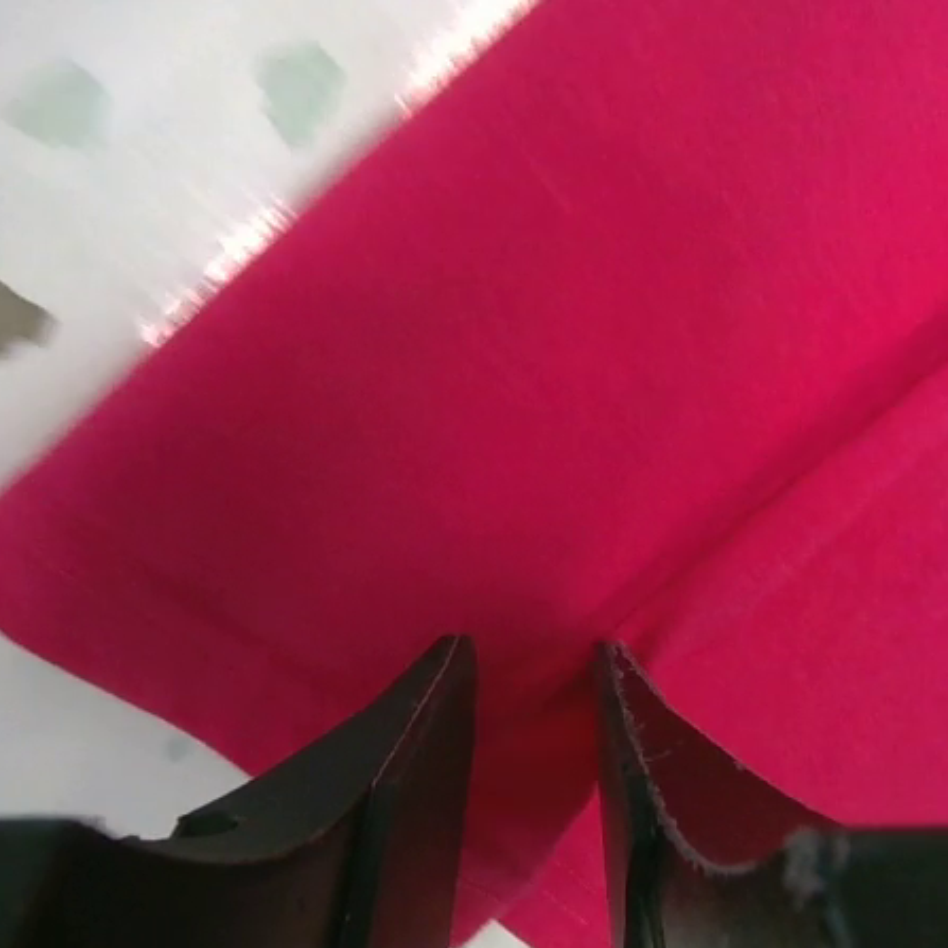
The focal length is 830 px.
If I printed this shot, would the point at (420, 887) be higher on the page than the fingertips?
no
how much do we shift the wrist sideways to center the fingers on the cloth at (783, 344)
right 1.8 inches
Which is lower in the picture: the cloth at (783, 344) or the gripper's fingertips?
the gripper's fingertips
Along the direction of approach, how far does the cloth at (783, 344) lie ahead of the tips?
around 1.7 inches
